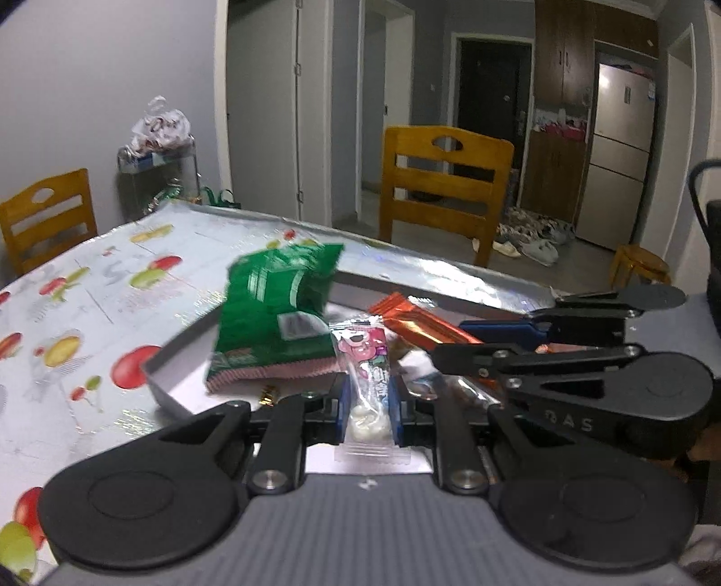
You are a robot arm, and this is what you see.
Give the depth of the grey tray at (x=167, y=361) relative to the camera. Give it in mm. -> 220 mm
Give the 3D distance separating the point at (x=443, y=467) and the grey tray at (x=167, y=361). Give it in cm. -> 22.9 cm
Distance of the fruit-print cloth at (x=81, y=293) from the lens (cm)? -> 35.1 cm
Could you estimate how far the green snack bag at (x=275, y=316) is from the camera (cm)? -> 21.4 cm
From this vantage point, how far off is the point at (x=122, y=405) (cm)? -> 21.0 cm
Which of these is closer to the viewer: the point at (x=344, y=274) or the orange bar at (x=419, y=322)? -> the orange bar at (x=419, y=322)
